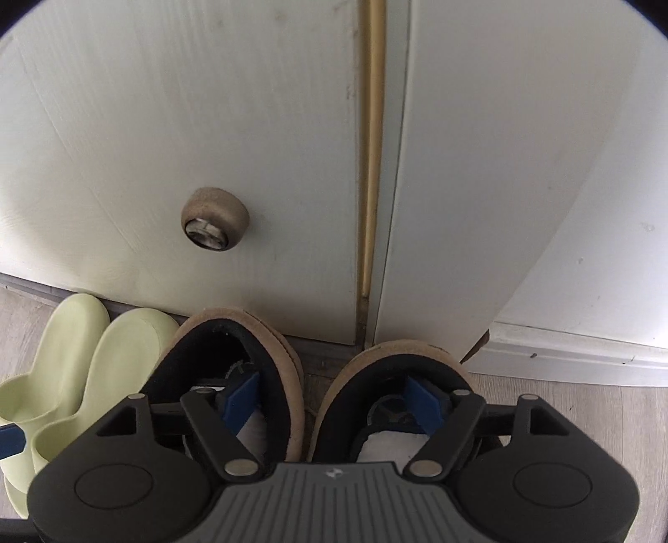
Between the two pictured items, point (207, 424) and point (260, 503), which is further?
point (207, 424)

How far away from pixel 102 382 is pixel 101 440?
0.228 metres

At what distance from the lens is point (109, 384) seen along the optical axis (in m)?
0.217

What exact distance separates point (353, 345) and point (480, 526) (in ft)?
0.623

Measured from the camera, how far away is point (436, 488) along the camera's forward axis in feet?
0.158

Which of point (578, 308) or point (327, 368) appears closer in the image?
point (578, 308)

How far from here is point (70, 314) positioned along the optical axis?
238 mm

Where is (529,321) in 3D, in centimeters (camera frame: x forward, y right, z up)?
(18.1, 13.1, -1.3)

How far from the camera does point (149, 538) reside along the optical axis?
3.3 centimetres

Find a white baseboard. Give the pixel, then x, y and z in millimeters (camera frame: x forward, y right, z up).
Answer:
(576, 355), at (182, 183, -41)

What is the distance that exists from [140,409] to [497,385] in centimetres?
24.7

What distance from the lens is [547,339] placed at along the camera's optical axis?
0.601 feet

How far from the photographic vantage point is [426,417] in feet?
0.346

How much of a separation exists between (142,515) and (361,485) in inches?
1.63

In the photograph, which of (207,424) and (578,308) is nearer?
(207,424)

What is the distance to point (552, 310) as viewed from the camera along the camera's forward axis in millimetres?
168

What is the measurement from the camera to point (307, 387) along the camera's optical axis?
22.7 centimetres

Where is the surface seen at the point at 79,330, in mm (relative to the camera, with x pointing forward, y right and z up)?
(233, -254, -29)
